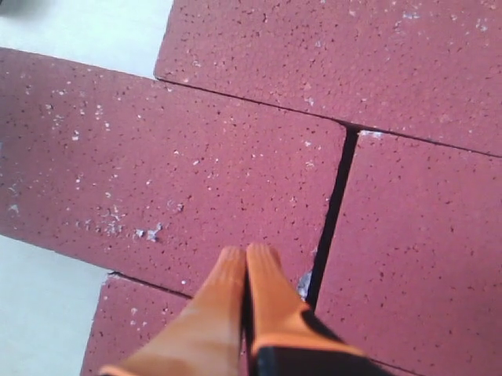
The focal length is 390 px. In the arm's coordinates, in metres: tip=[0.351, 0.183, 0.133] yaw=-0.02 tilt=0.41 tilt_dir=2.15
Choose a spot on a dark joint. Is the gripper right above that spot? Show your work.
Dark joint: pixel (332, 207)
Spot straight below the gripper: (287, 224)
Offset right in the picture ≈ 0.026 m
Offset up in the picture ≈ 0.011 m
Picture right, in the arm's axes = (cos(yaw), sin(yaw)) = (cos(-0.02), sin(-0.02)) = (1.000, -0.020)
Picture up, in the arm's axes = (-sin(yaw), cos(yaw)) = (0.020, 1.000)
Move = offset right × picture right + offset up × picture up = 0.026 × (1.000, -0.020) + 0.011 × (0.020, 1.000) = (0.026, 0.010) m
Target = tip + move = (0.351, 0.183) + (0.026, 0.010) = (0.377, 0.193) m
Length of the move = √(0.026² + 0.010²) = 0.028 m
Lined up (within 0.02 m)? 0.028 ≥ 0.02, so no
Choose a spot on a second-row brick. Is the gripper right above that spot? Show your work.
Second-row brick: pixel (180, 164)
Spot straight below the gripper: (287, 224)
Offset right in the picture ≈ -0.065 m
Offset up in the picture ≈ 0.033 m
Picture right, in the arm's axes = (cos(yaw), sin(yaw)) = (cos(-0.02), sin(-0.02)) = (1.000, -0.020)
Picture up, in the arm's axes = (-sin(yaw), cos(yaw)) = (0.020, 1.000)
Move = offset right × picture right + offset up × picture up = -0.065 × (1.000, -0.020) + 0.033 × (0.020, 1.000) = (-0.064, 0.034) m
Target = tip + move = (0.351, 0.183) + (-0.064, 0.034) = (0.287, 0.217) m
Length of the move = √((-0.064)² + 0.034²) = 0.072 m
Lined up (within 0.02 m)? 0.072 ≥ 0.02, so no
